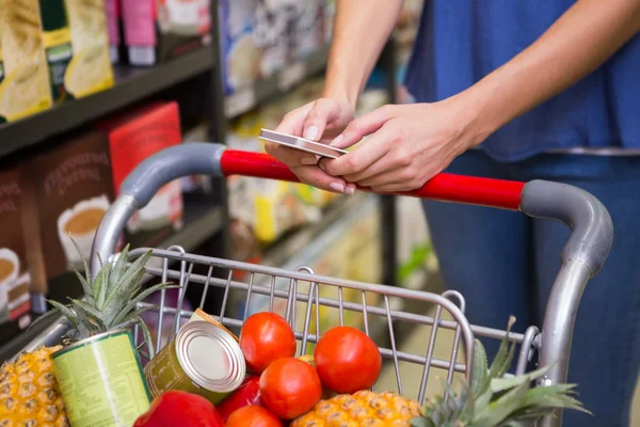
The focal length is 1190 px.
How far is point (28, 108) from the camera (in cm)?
162.2
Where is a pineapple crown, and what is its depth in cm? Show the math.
Location: (109, 299)
Edge pixels: (32, 325), (168, 282)
Size in the image = √((168 - 32)² + (325 - 282)²) = 143 px
Actual size ≈ 14.9 cm
Depth = focal length · actual size / size in the image = 1190 · 14.9 / 143 = 124.0 cm
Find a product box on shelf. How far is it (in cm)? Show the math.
Location: (64, 204)
Edge pixels: (38, 291), (85, 133)
Size in the image = √((85 - 38)² + (291 - 133)²) = 165 px
Actual size ≈ 24.4 cm
Depth = focal length · actual size / size in the image = 1190 · 24.4 / 165 = 176.0 cm
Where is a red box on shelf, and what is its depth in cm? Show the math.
Location: (137, 149)
Edge pixels: (140, 108), (157, 228)
Size in the image = √((157 - 140)² + (228 - 108)²) = 121 px
Actual size ≈ 20.0 cm
Depth = focal length · actual size / size in the image = 1190 · 20.0 / 121 = 196.7 cm
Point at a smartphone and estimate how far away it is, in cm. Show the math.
Location: (302, 144)
Edge pixels: (260, 132), (346, 153)
Size in the image = √((346 - 260)² + (153 - 132)²) = 89 px
Actual size ≈ 9.4 cm
Depth = focal length · actual size / size in the image = 1190 · 9.4 / 89 = 125.7 cm
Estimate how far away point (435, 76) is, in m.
1.658
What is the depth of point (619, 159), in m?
1.545
